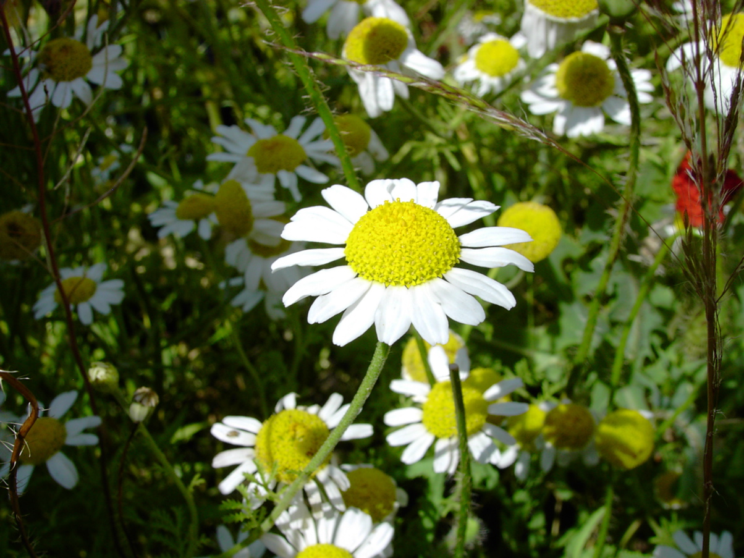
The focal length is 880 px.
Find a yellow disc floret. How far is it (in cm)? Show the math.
Pixel: (401, 244)
Edges: (346, 245), (458, 244)
Size in the image = √((458 − 346)² + (245 − 244)²) = 112 px
Real size ≈ 1.2 cm
Distance from the camera = focal length × real size / size in the image = 880 × 1.2 / 112 = 9.4 cm
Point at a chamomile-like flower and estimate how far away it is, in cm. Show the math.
Pixel: (400, 261)
Edges: (279, 259), (531, 263)
Size in the image = √((531 − 279)² + (263 − 259)²) = 252 px
Real size ≈ 2.7 cm
Distance from the camera = focal length × real size / size in the image = 880 × 2.7 / 252 = 9.4 cm
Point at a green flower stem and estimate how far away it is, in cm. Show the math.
Pixel: (623, 210)
Edges: (569, 394), (623, 31)
Size in the image = √((623 − 569)² + (394 − 31)²) = 367 px
Real size ≈ 5.1 cm
Distance from the camera = focal length × real size / size in the image = 880 × 5.1 / 367 = 12.2 cm
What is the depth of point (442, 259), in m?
0.095
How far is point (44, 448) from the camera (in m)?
0.123
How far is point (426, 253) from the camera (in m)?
0.094
